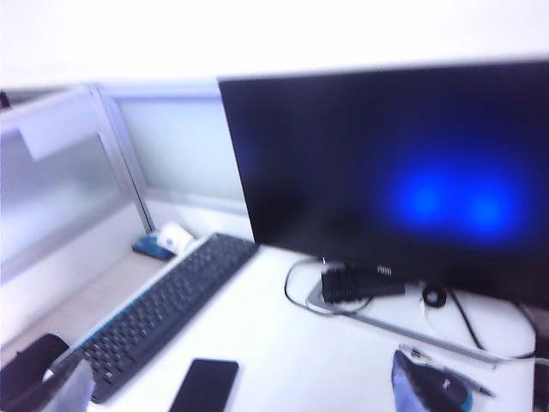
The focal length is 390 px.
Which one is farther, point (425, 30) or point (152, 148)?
point (152, 148)

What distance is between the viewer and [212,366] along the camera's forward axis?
2.082 feet

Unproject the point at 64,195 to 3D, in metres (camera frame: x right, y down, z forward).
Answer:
(-0.520, -0.023, 0.951)

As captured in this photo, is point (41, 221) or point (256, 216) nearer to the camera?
point (256, 216)

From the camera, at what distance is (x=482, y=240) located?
0.525 metres

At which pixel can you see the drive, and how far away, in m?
(203,385), 0.605 m

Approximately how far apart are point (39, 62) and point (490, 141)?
1.087 metres

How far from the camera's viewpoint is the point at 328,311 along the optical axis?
71.1cm

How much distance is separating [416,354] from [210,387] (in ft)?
1.047

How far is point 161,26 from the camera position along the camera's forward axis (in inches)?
30.58

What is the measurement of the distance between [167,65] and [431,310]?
2.298 ft

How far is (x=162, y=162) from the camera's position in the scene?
1002 mm

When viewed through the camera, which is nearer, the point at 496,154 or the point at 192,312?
the point at 496,154

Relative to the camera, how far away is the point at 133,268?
1029 mm

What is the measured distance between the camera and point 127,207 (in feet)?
3.518

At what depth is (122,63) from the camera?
0.884 m

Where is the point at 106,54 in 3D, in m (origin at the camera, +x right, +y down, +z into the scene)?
(-0.393, -0.342, 0.893)

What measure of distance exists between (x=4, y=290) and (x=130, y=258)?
29.7cm
